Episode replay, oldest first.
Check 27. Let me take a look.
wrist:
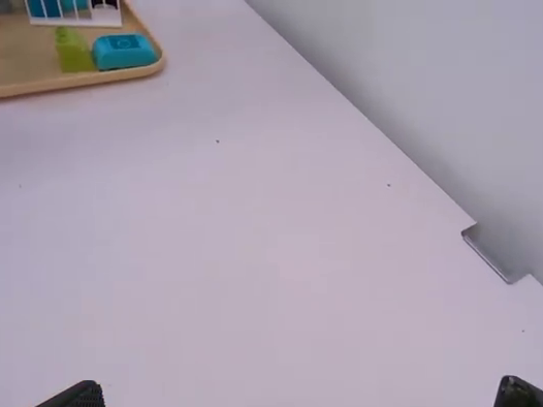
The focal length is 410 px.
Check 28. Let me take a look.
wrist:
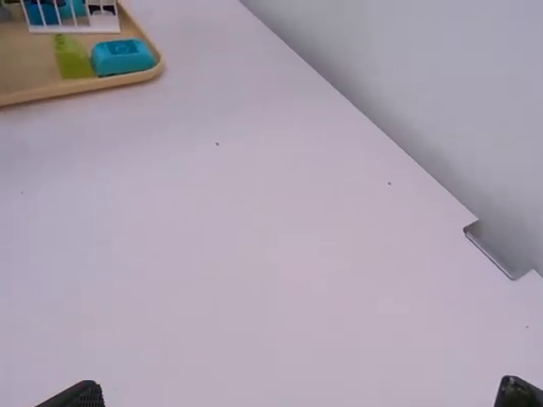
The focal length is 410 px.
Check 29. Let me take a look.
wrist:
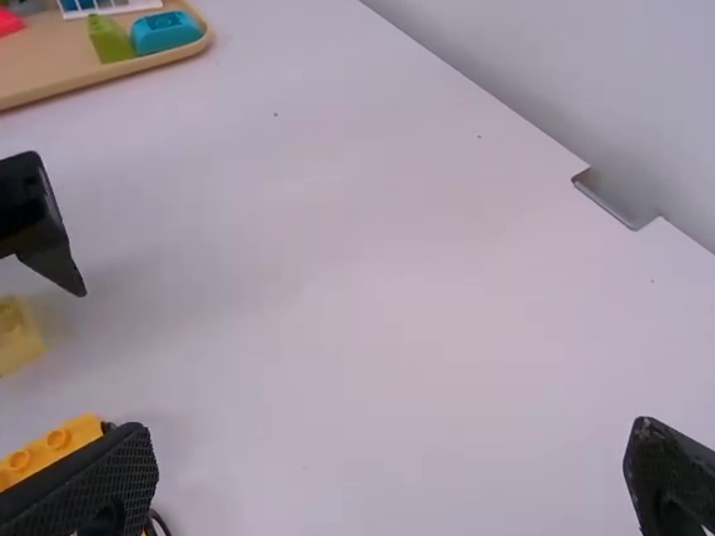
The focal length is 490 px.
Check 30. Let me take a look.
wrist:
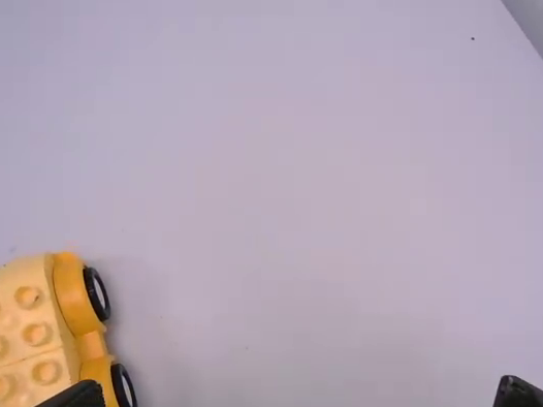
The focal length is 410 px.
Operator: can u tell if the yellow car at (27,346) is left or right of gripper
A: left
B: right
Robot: A
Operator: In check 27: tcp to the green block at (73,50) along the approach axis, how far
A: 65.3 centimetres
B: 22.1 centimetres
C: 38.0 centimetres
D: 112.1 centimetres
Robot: C
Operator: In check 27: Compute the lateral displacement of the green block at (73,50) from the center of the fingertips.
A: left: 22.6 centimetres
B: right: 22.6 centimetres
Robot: A
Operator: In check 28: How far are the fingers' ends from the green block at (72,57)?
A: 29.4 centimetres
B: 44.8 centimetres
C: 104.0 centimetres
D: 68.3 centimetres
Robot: B
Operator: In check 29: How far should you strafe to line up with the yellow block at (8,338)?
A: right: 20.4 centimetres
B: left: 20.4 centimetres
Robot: B
